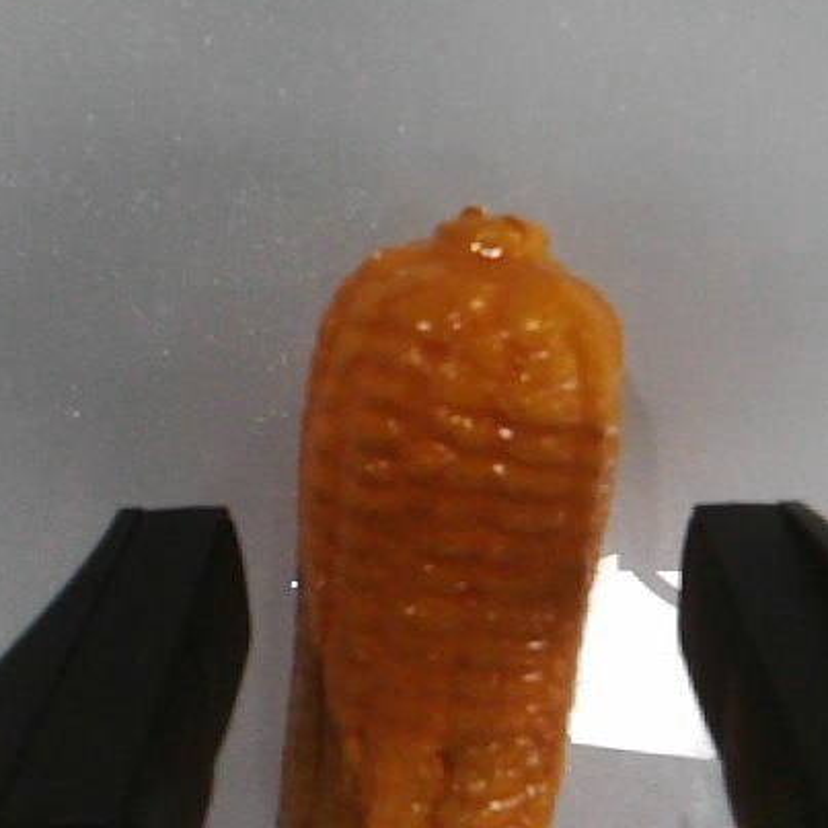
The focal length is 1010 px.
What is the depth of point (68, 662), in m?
0.086
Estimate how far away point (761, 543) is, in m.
0.104
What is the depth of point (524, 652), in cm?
12.2
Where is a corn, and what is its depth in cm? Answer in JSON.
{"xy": [459, 432], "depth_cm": 11.8}
